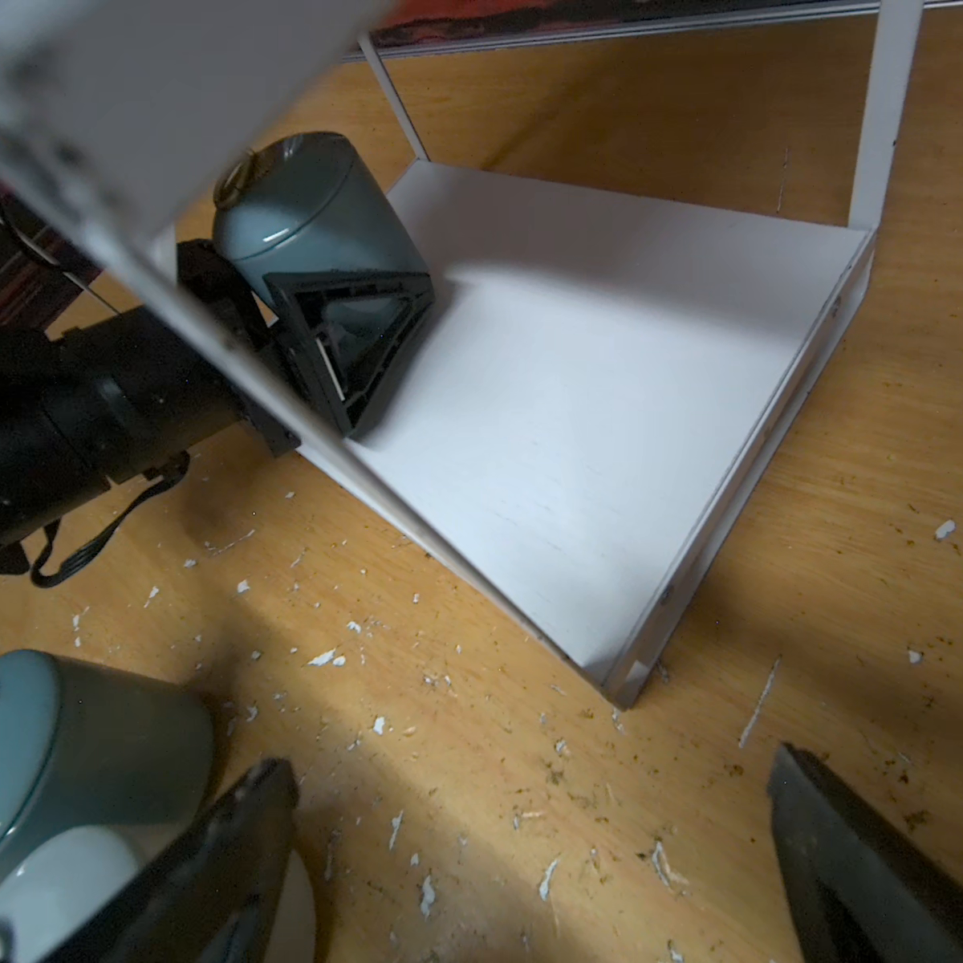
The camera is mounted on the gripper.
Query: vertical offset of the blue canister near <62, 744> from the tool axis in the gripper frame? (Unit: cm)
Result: You'd move 7.7 centimeters down.
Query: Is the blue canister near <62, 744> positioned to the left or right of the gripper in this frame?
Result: Easy: left.
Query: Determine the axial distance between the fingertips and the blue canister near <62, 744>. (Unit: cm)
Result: Close to 6.8 centimeters.
